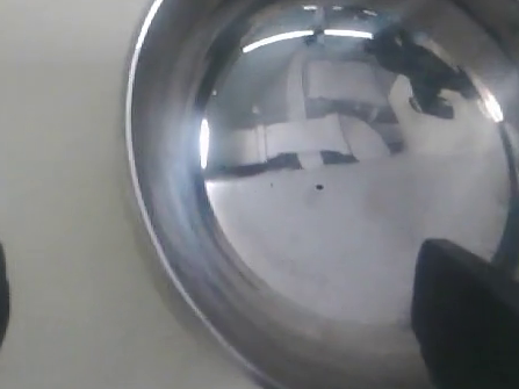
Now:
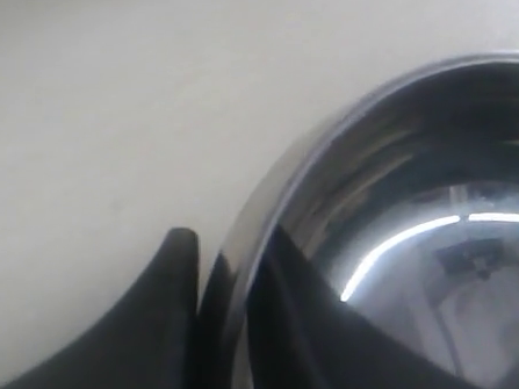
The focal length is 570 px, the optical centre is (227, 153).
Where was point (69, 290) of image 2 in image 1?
out of view
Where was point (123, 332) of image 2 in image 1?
on the gripper
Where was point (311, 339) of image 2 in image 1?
on the gripper
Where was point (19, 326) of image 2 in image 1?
out of view
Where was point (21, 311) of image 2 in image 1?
out of view
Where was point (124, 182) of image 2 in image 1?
out of view
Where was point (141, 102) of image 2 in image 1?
out of view
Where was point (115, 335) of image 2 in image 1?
on the gripper
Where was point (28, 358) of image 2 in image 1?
out of view
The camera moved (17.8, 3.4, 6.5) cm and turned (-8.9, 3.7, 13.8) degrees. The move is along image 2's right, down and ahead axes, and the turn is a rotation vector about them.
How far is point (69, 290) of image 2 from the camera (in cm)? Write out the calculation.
Match in image 1: out of view, so can't triangulate
Estimated depth ≈ 14.8 cm
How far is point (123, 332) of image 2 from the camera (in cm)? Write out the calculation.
Match in image 1: it moves with the camera, so can't triangulate
Estimated depth ≈ 8.0 cm
